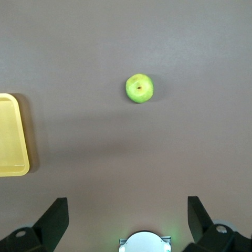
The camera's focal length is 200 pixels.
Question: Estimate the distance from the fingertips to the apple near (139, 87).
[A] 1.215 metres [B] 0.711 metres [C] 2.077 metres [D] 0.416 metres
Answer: D

